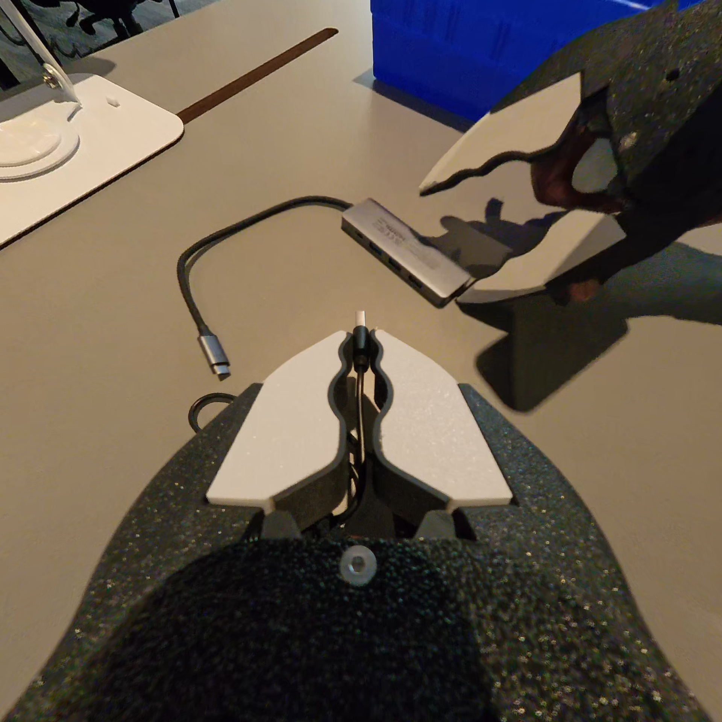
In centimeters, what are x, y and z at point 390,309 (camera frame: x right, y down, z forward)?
(2.1, -3.7, 21.5)

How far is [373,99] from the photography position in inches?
12.83

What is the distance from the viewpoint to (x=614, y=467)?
17.5 cm

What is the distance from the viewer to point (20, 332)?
194 millimetres

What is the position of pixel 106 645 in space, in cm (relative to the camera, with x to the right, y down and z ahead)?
(-3.6, 4.1, 4.3)

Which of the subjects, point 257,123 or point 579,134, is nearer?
point 579,134

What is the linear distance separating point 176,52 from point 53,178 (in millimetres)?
232

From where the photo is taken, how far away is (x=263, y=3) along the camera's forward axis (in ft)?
1.35

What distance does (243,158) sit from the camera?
276 mm

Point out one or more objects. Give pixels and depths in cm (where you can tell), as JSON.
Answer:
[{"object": "blue bin", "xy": [449, 50], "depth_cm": 28.0}, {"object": "loose plug", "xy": [217, 359], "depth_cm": 18.6}, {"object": "USB cable", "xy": [360, 343]}, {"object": "beige table", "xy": [117, 312], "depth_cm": 20.4}, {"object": "grey hub", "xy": [406, 250], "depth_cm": 22.6}]

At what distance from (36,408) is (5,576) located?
0.08 meters

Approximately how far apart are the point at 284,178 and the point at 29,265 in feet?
0.65

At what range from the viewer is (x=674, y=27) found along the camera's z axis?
0.12 meters

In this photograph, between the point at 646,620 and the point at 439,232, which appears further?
the point at 439,232

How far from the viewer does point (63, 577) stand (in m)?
0.14

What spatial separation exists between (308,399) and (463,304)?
0.545 ft

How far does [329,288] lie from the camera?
0.722ft

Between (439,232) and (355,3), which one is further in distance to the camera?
(355,3)
